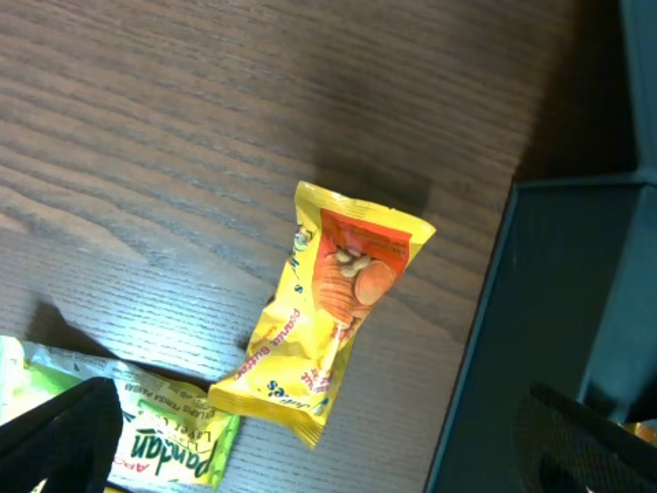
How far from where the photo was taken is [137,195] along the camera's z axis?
0.22m

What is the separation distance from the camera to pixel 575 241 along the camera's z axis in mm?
175

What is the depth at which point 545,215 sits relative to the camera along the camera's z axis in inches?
7.80

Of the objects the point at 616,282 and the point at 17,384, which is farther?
the point at 17,384

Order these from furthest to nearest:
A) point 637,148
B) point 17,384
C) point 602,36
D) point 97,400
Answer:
1. point 602,36
2. point 17,384
3. point 637,148
4. point 97,400

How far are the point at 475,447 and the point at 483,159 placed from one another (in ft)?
0.46

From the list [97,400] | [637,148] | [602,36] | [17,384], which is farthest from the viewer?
[602,36]

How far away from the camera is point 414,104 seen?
0.725ft

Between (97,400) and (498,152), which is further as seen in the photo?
(498,152)

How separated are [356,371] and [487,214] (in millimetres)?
106

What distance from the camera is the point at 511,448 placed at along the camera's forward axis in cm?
17.9

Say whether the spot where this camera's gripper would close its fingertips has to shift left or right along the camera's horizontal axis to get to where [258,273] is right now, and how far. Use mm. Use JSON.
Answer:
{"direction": "left", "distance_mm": 32}

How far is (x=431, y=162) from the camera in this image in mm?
225

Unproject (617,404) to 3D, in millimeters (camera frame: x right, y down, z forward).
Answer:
(157, 86, 244)

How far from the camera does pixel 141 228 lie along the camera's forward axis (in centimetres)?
21.8

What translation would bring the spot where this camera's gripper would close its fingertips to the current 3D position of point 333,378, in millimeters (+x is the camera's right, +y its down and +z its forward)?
(6, 28, 112)

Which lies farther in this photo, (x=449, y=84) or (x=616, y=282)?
(x=449, y=84)

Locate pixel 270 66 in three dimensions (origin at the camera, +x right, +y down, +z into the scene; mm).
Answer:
(-28, -87, 214)

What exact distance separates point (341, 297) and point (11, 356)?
0.15 meters

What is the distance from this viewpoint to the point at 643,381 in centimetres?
24.4

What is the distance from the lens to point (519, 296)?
204 mm

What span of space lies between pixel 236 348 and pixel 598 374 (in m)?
0.19

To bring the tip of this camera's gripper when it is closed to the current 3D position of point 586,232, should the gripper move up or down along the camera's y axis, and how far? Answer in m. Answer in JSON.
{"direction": "up", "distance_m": 0.039}

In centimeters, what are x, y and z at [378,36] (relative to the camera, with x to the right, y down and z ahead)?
(2.4, -10.2, 21.6)

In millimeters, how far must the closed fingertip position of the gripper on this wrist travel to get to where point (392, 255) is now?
108

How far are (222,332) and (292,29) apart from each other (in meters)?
0.15

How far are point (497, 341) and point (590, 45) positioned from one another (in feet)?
0.51
